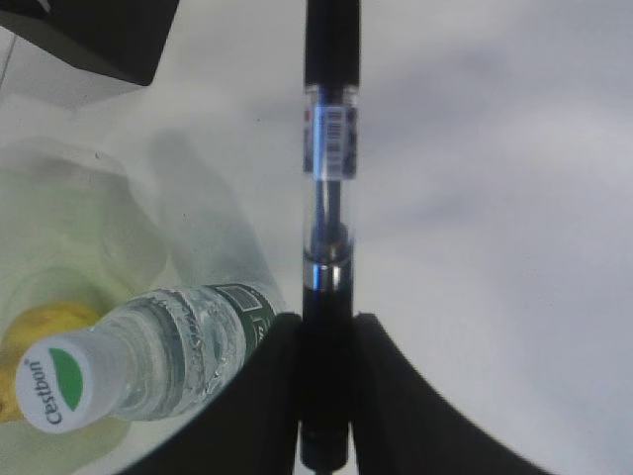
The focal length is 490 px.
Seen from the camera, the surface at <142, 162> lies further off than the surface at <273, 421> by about 289 millimeters.
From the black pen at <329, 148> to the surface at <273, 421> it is 52 millimeters.
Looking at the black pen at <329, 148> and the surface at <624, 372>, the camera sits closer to the black pen at <329, 148>.
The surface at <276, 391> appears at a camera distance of 83 millimeters.
